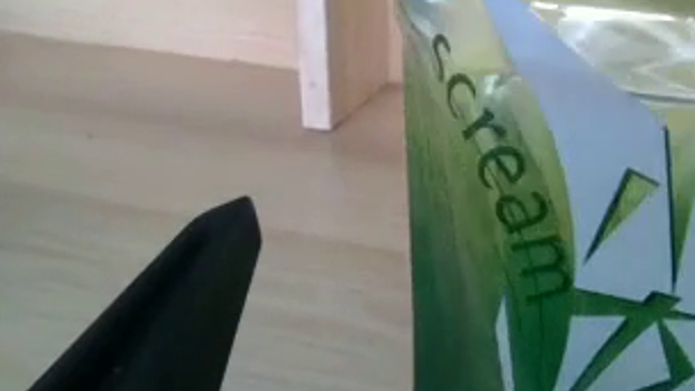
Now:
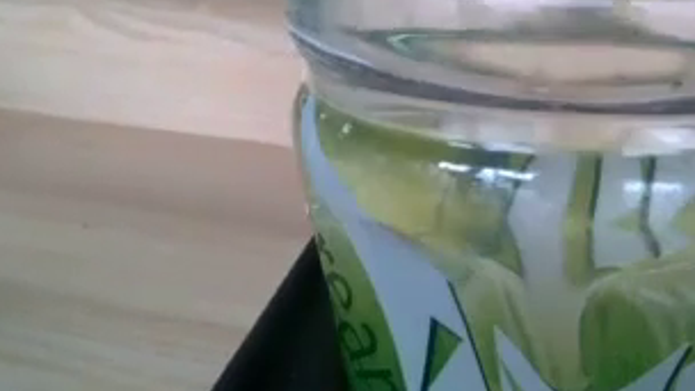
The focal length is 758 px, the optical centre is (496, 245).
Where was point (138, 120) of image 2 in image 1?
[134, 41]
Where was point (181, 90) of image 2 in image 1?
[177, 11]
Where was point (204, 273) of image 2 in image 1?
[208, 178]
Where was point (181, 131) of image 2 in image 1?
[178, 52]
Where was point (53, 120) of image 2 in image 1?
[50, 41]
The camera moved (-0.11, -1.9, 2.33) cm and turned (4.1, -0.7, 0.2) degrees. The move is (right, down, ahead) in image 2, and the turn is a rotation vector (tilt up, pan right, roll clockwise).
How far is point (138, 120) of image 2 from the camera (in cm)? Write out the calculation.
In image 1: (134, 41)
Lens distortion: small
Without the rotation = (134, 41) rotated by (-4.1, 0.7, -0.2) degrees = (150, 100)
Shift in y = 100 - 120 = -20 px
Pixels from centre = 100 - 245 = -145 px
Depth = (focal length * move down - pixels from centre * move ahead) / shift = (758 * (-1.9) - (-145) * 2.33) / (-20) = (-1440.2 - (-337.85)) / (-20) = -1102.35 / (-20) = 55.1 cm
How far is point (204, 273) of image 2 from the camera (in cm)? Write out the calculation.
In image 1: (208, 178)
Lens distortion: small
Without the rotation = (208, 178) rotated by (-4.1, 0.7, -0.2) degrees = (219, 234)
Shift in y = 234 - 273 = -39 px
Pixels from centre = 234 - 245 = -11 px
Depth = (focal length * move down - pixels from centre * move ahead) / shift = (758 * (-1.9) - (-11) * 2.33) / (-39) = (-1440.2 - (-25.63)) / (-39) = -1414.57 / (-39) = 36.3 cm
